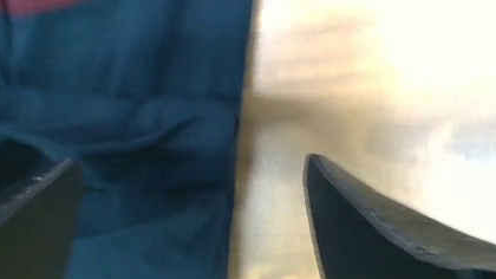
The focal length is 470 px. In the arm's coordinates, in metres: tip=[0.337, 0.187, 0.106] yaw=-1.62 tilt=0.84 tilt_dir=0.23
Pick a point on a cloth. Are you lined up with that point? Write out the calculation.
Cloth: pixel (63, 57)
Going straight down, the gripper lands at: (246, 134)
Gap right in the picture ≈ -0.095 m
Gap up in the picture ≈ 0.038 m
Picture right, in the arm's axes = (cos(yaw), sin(yaw)) = (cos(-1.62), sin(-1.62)) = (-0.049, -0.999)
Picture up, in the arm's axes = (-sin(yaw), cos(yaw)) = (0.999, -0.049)
Move = gap right · picture right + gap up · picture up = -0.095 · (-0.049, -0.999) + 0.038 · (0.999, -0.049) = (0.043, 0.093) m
New position = tip + move = (0.337, 0.187) + (0.043, 0.093) = (0.380, 0.280) m
Distance to move = √(0.043² + 0.093²) = 0.102 m
Lined up (within 0.02 m)? 0.102 ≥ 0.02, so no
